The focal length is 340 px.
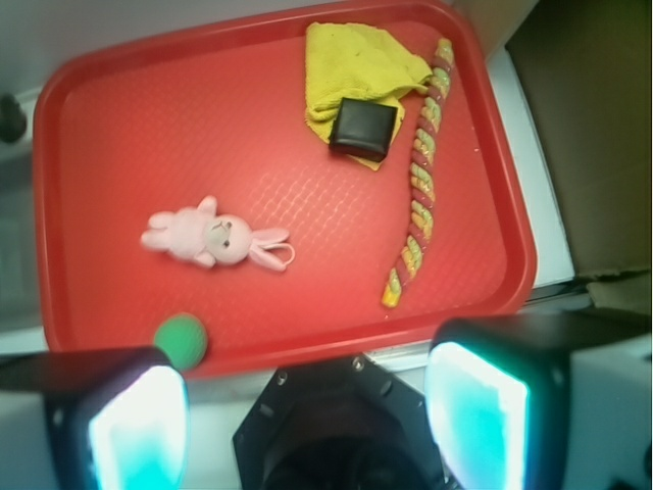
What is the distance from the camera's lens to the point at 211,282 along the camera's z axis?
28.0 centimetres

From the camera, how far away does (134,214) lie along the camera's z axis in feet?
0.948

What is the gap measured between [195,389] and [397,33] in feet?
1.189

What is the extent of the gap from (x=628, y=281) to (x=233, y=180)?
328mm

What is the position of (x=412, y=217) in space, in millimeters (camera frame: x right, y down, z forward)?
(83, -26, 273)

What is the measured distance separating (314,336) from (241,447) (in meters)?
0.101

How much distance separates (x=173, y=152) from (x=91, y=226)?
9.8 centimetres

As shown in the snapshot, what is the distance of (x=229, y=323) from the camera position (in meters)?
0.276

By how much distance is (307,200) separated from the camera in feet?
0.938

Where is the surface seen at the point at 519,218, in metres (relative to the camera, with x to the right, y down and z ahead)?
(0.172, -0.025, 0.269)

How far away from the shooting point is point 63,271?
28.5 centimetres

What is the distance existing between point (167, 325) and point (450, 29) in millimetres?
352

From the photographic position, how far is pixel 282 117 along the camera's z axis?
0.295 metres

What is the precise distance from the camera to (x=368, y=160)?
0.284m

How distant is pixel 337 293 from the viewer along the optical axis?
27.7cm

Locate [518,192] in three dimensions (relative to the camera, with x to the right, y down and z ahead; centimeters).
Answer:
(17.2, -4.7, 26.9)

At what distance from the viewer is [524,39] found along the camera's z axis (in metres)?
0.280

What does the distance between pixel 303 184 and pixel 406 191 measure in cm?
8.8
